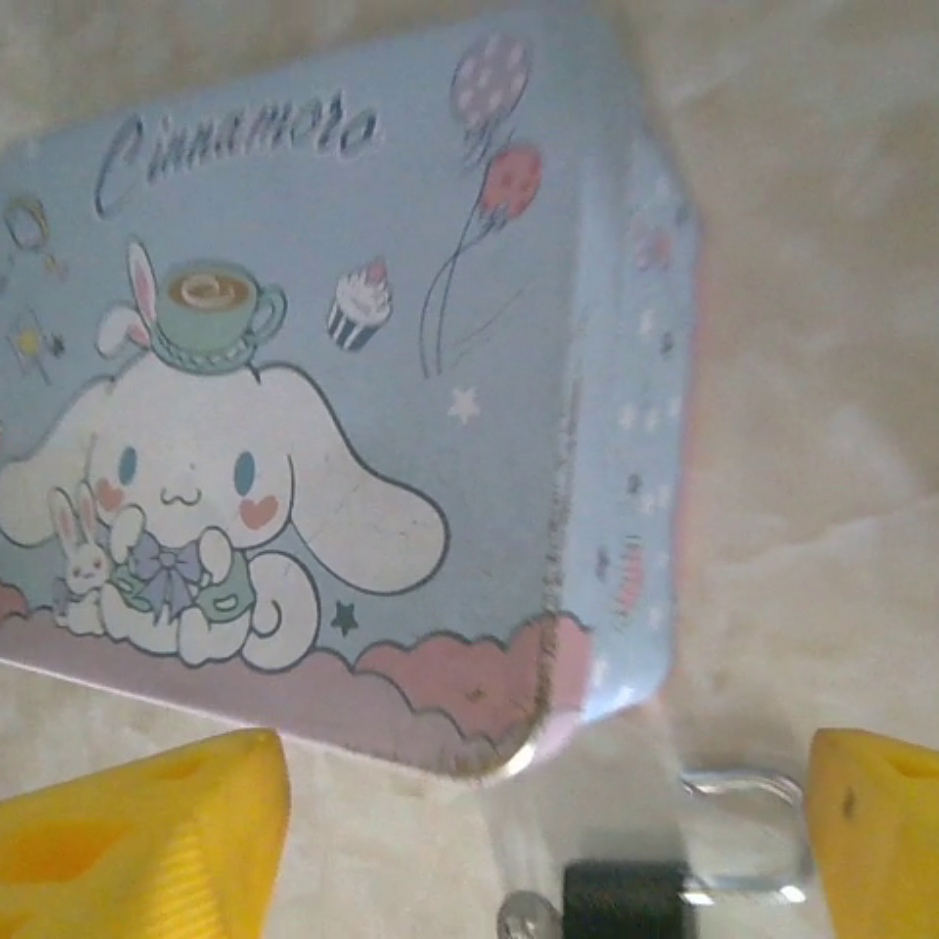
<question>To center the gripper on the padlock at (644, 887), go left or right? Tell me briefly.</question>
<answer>Right, I think.</answer>
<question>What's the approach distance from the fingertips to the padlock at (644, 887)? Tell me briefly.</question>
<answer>Around 4.2 cm to go.</answer>
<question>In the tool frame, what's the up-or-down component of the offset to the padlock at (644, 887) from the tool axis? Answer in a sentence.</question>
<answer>Offset is 8.0 cm down.</answer>
